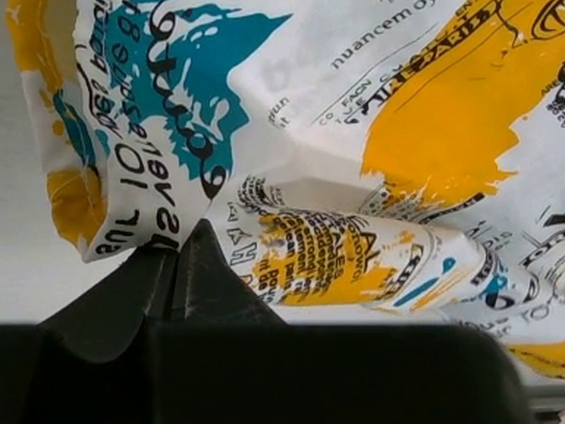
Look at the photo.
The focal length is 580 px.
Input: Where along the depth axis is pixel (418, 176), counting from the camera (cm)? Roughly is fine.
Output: Estimated at 25 cm.
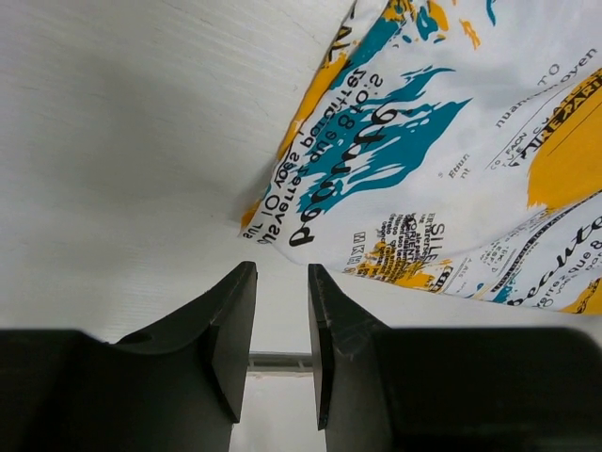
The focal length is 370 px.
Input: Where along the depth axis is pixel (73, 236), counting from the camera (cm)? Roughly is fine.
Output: Estimated at 19 cm.
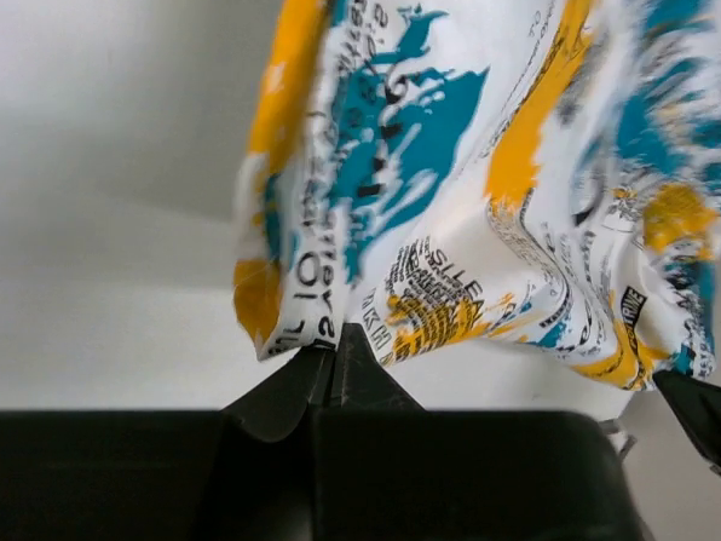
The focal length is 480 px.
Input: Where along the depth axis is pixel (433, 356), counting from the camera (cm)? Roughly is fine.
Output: Estimated at 43 cm.
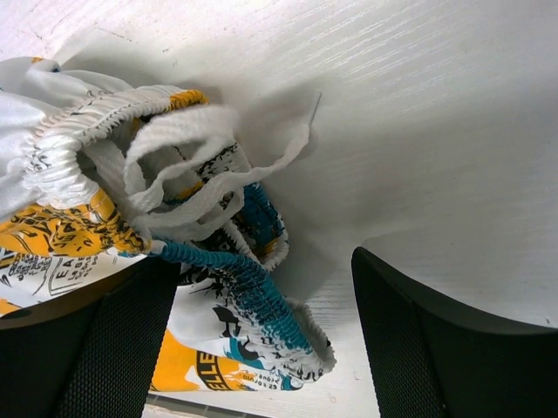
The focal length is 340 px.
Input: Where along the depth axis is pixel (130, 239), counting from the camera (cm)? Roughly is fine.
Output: Estimated at 10 cm.
